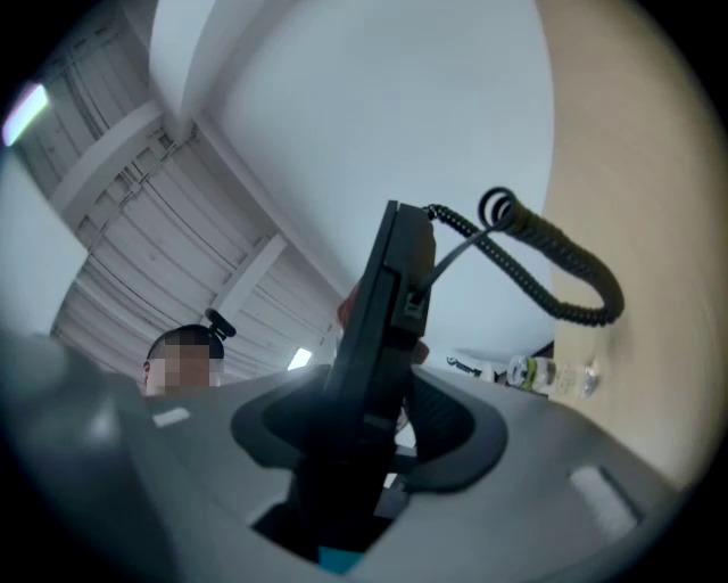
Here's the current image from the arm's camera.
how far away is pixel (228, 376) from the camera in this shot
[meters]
1.375

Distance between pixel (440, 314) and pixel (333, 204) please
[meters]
1.447

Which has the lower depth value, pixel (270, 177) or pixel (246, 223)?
pixel (270, 177)

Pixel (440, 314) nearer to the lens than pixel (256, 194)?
Nope.

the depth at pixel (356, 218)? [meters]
1.082

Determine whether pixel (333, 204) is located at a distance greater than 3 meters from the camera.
Nope.

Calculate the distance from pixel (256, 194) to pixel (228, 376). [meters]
1.765

